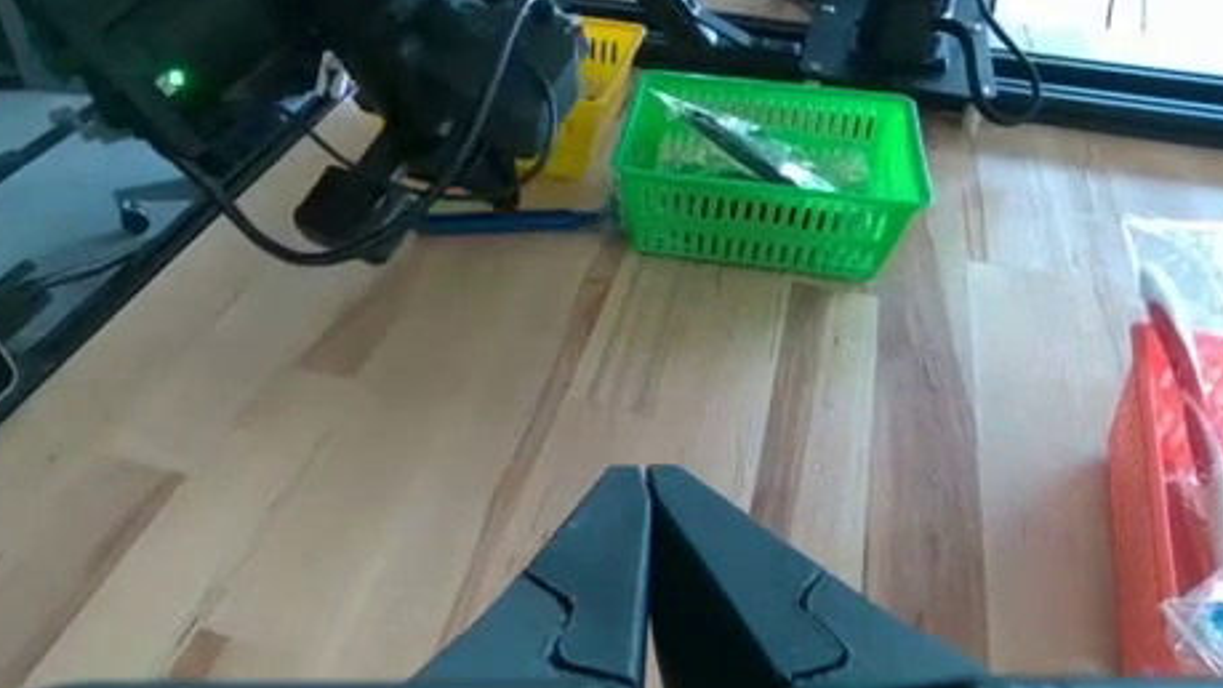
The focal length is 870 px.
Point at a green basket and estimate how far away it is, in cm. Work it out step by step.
Pixel: (750, 222)
Opposite edges: (617, 156), (929, 194)
Size in the image = √((929 − 617)² + (194 − 156)²) = 314 px
True size ≈ 15.5 cm
Distance from the camera = focal length × true size ÷ size in the image = 870 × 15.5 ÷ 314 = 42.9 cm
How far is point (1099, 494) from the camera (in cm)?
34.8
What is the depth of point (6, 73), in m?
2.490
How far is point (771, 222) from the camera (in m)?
0.431
